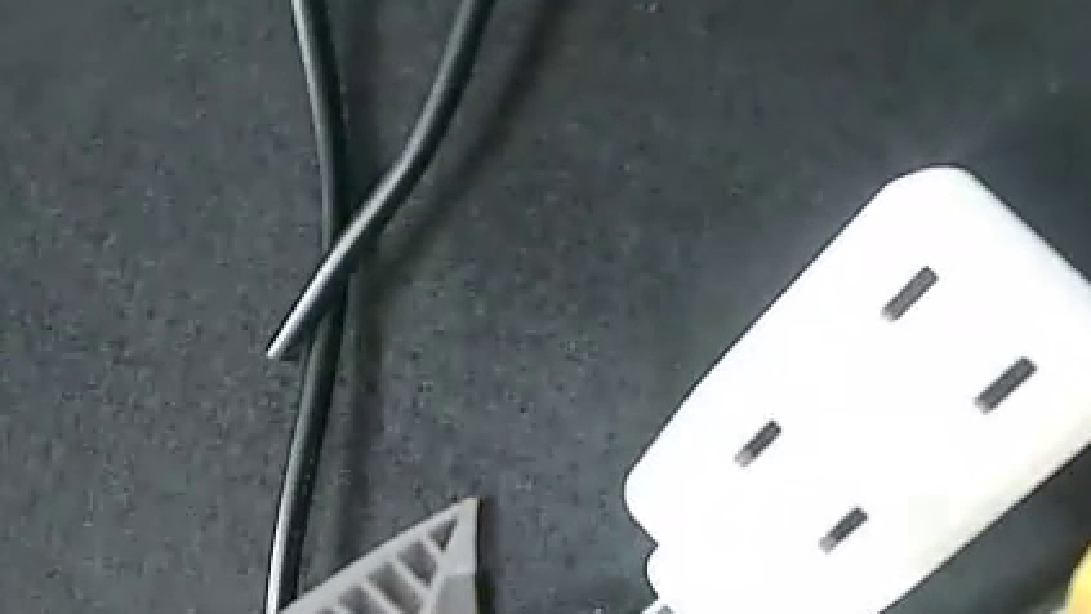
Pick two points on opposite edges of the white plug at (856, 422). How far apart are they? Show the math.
Real span ≈ 2.7 cm
Edge pixels: (755, 326), (975, 536)
Span in pixels = √((975 − 755)² + (536 − 326)²) = 304 px
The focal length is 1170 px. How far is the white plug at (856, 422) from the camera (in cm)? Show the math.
Distance from the camera = focal length × real span / span in pixels = 1170 × 2.7 / 304 = 10.4 cm
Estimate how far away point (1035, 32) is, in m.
0.115
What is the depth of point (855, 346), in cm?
10.6
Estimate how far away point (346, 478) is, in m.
0.157
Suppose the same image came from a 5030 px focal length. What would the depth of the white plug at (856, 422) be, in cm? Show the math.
Distance from the camera = focal length × real span / span in pixels = 5030 × 2.7 / 304 = 44.7 cm
